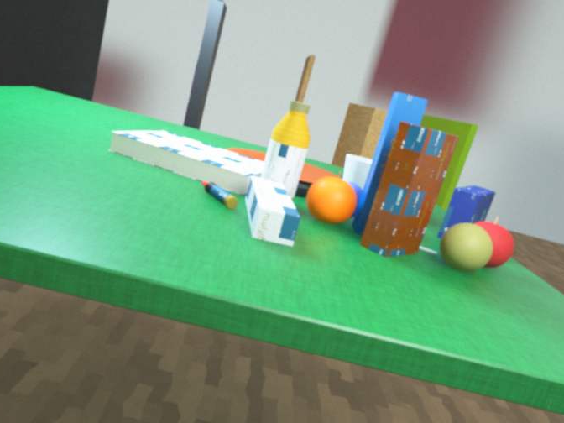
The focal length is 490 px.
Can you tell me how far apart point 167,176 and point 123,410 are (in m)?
0.76

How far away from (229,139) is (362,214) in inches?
28.20

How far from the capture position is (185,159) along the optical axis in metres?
0.76

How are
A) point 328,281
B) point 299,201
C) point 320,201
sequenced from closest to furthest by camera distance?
point 328,281 < point 320,201 < point 299,201

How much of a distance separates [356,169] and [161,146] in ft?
1.15

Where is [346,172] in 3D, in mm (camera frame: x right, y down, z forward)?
(118, -73, 920)

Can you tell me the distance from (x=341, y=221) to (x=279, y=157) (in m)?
0.13

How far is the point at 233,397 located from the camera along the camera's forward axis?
4.538ft

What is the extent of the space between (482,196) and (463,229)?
0.20 meters

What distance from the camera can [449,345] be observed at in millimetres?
420

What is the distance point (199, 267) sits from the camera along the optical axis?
433 mm

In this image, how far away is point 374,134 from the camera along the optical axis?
9.260 feet

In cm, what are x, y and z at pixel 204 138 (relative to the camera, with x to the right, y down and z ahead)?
(-19.6, -18.6, 123.7)

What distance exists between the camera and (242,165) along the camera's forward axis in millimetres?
804

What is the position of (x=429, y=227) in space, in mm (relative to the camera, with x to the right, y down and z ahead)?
(263, 28, 897)

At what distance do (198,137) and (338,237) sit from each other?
0.67m

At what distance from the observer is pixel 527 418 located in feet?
5.69

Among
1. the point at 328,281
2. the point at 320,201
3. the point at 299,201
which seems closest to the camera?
the point at 328,281

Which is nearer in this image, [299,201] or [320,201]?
[320,201]

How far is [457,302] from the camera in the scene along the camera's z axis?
1.752ft

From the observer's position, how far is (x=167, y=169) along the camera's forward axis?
77.2 centimetres

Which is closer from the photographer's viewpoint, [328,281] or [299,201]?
[328,281]

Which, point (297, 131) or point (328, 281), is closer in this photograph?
point (328, 281)
